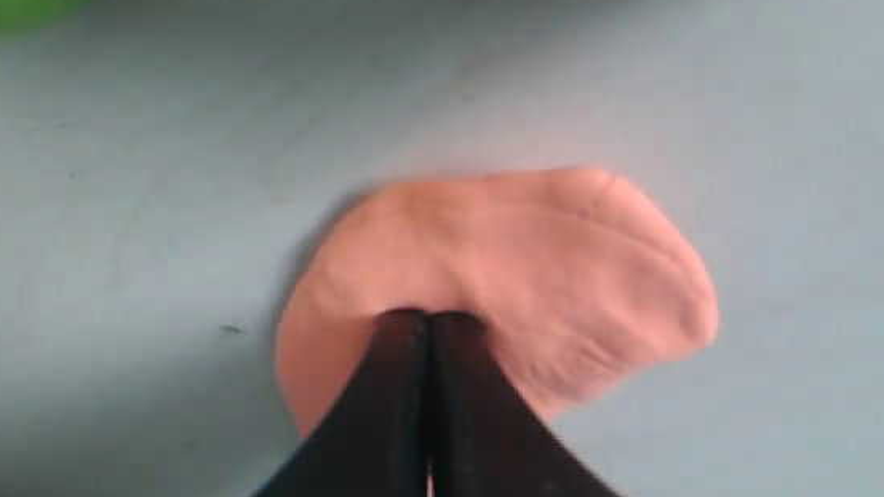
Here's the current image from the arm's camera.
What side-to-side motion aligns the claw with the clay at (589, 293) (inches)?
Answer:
right: 0.9 inches
